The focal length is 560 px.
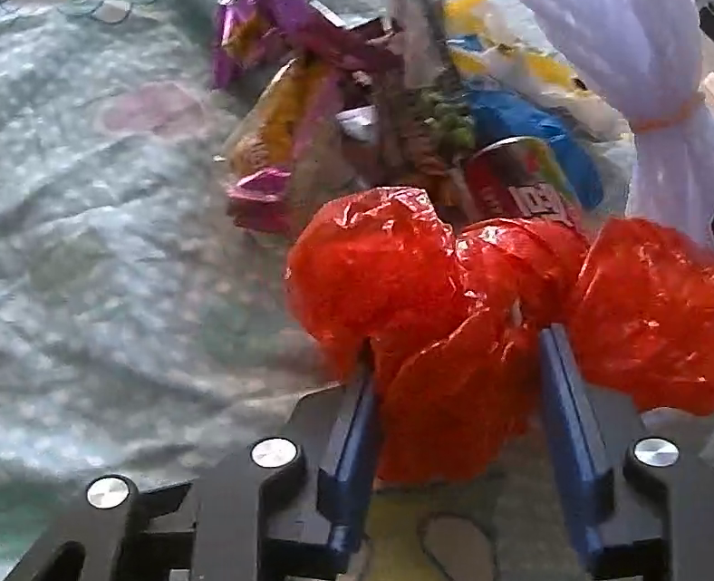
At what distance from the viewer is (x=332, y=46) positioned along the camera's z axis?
0.536ft

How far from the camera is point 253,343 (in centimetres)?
14.1

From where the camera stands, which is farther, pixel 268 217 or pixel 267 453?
pixel 268 217

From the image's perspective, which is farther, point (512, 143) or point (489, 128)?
point (489, 128)

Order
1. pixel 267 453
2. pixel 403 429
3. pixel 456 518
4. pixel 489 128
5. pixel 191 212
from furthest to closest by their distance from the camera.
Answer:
pixel 489 128 > pixel 191 212 > pixel 456 518 > pixel 403 429 > pixel 267 453

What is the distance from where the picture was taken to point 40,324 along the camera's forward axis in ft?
0.398

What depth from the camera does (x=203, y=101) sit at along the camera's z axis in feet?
0.586

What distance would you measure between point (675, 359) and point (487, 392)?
5.6 cm

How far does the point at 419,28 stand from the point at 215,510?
0.141 m

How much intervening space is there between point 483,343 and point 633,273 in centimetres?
5.3

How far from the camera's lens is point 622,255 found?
5.27 inches

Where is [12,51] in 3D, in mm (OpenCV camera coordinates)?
(-125, -76, 155)

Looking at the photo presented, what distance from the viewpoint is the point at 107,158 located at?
5.98 inches

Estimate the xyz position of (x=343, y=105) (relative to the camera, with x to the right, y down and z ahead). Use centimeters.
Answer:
(-0.5, -5.8, 17.1)

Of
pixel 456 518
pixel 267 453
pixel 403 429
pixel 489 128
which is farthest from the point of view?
pixel 489 128

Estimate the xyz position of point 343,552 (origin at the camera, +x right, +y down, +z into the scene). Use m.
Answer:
(-0.003, 0.036, 0.071)

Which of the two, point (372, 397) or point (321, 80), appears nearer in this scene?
point (372, 397)

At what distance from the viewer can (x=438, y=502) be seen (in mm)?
133

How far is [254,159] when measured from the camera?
156mm

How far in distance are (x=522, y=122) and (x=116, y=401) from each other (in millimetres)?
176

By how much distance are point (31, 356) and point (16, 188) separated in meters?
0.050

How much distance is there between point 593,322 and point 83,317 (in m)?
0.125

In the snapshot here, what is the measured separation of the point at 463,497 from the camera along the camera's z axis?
13.6cm
